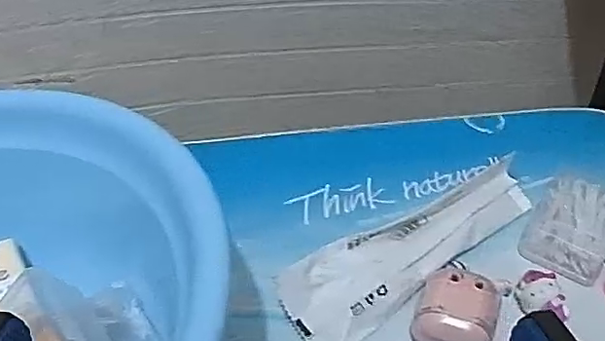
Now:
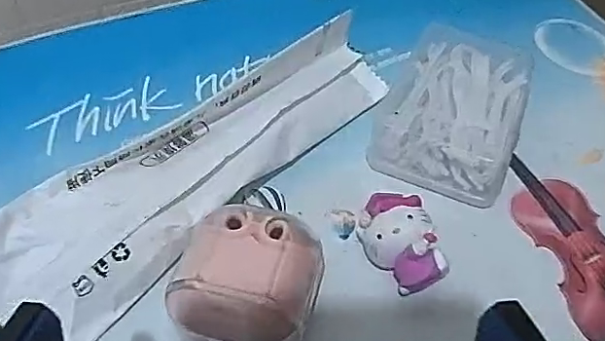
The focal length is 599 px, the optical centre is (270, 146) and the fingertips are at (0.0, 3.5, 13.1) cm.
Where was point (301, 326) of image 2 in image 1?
out of view
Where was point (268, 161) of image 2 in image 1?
[463, 244]
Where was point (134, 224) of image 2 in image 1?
[391, 274]
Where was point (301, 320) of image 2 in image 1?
[491, 338]
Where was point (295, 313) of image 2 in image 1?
[490, 332]
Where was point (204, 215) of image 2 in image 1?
[429, 273]
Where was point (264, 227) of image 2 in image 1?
[472, 282]
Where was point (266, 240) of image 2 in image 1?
[475, 289]
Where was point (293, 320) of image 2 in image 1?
[488, 336]
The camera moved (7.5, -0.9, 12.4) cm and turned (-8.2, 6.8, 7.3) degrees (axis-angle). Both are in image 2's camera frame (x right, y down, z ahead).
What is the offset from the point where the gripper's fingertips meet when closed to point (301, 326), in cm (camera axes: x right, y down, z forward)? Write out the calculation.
Same point in image 1: out of view, so can't triangulate
Estimated depth ≈ 16.4 cm
Right of the camera ≈ 0.9 cm
Down from the camera ≈ 5.1 cm
Offset = (right, down, depth) - fingertips = (0.9, 5.1, 16.4) - (0.0, 3.5, 13.1) = (0.9, 1.6, 3.3) cm
Between the fingers? no
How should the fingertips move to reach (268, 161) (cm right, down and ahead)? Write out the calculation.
Same point in image 1: (463, 244)
Lens distortion: too large to triangulate
Estimated depth ≈ 21.9 cm
Right of the camera = (x - centre x) * depth / focal length = (268 - 270) * 21.9 / 599 = -0.1 cm
Down from the camera = (y - centre y) * depth / focal length = (161 - 146) * 21.9 / 599 = 0.5 cm
Offset = (right, down, depth) - fingertips = (-0.1, 0.5, 21.9) - (0.0, 3.5, 13.1) = (-0.1, -3.0, 8.8) cm
Between the fingers? no
